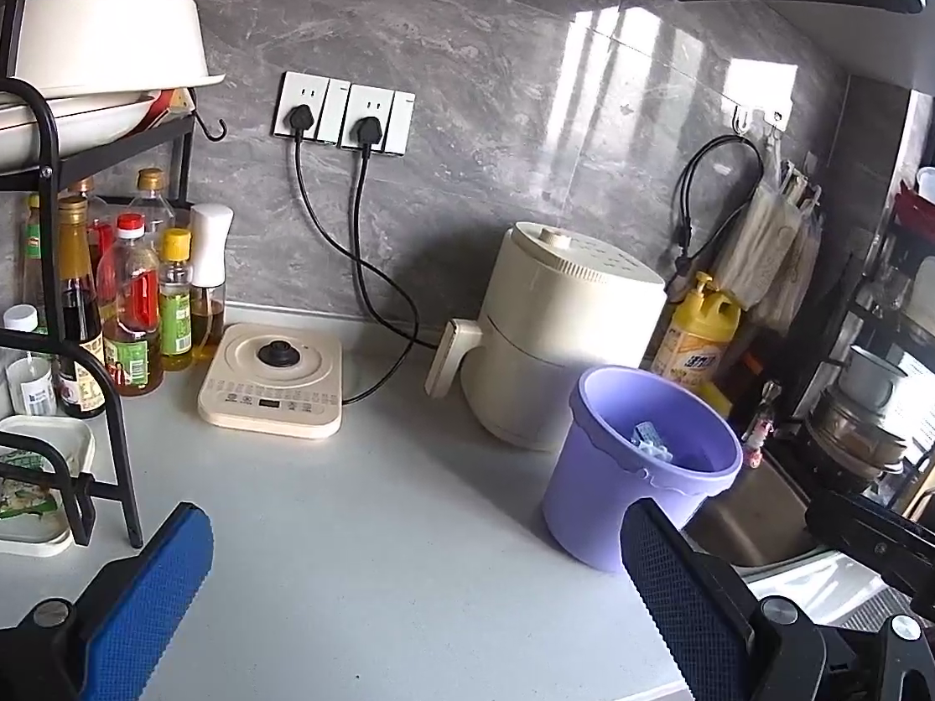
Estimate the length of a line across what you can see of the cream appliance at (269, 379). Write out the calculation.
True size ≈ 17.2 cm
Edge pixels: (207, 371), (340, 389)
Size in pixels = √((340 − 207)² + (389 − 371)²) = 134 px
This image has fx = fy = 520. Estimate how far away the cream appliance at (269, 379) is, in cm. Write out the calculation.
Depth = focal length × true size ÷ size in pixels = 520 × 17.2 ÷ 134 = 66.7 cm
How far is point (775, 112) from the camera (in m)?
0.694
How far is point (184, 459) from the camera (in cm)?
51.2
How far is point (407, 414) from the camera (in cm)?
68.1
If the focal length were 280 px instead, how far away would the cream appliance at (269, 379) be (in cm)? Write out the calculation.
Depth = focal length × true size ÷ size in pixels = 280 × 17.2 ÷ 134 = 35.9 cm
